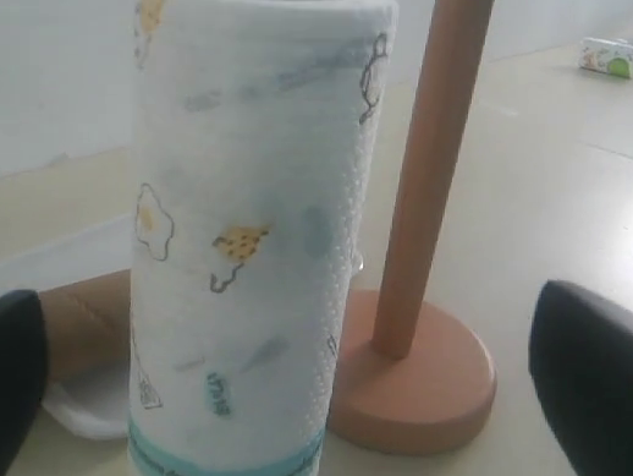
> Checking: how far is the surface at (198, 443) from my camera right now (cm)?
Maybe 21.4 cm.
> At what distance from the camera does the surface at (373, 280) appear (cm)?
48.1 cm or so.
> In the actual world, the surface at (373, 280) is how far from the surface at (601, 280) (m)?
Estimated: 0.191 m.
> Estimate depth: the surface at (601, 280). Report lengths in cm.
Looks like 51.2 cm.
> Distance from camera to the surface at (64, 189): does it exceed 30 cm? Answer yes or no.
Yes
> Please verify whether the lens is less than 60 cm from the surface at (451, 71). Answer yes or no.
Yes
